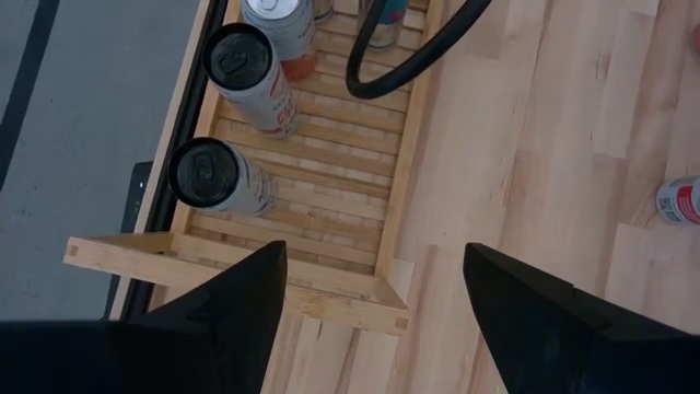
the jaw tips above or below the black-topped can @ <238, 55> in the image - Below
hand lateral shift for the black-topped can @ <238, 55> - Left: 9.9 cm
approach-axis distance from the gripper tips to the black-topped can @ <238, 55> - 20.0 cm
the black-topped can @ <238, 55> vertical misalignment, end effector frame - Up: 6.8 cm
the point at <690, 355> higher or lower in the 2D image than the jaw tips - Lower
